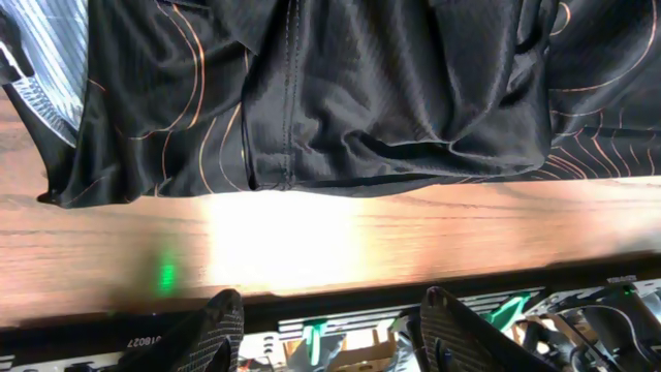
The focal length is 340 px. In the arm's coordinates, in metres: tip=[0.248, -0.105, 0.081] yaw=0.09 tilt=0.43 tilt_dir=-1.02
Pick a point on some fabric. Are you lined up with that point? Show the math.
Fabric: at (341, 97)
Where the gripper would land: (294, 125)
Gap right in the image ~ 0.020 m
Gap up in the image ~ 0.012 m
Image right, in the arm's axes = (cos(yaw), sin(yaw)) = (cos(0.09), sin(0.09)) = (0.996, 0.090)
Image up, in the arm's axes = (-sin(yaw), cos(yaw)) = (-0.090, 0.996)
Move = gap right * image right + gap up * image up = 0.020 * (0.996, 0.090) + 0.012 * (-0.090, 0.996) = (0.019, 0.014) m
Goal = tip + move = (0.248, -0.105) + (0.019, 0.014) = (0.267, -0.091) m
Distance to move = sqrt(0.019**2 + 0.014**2) = 0.024 m
Lined up (within 0.02 m)? 0.024 >= 0.02, so no
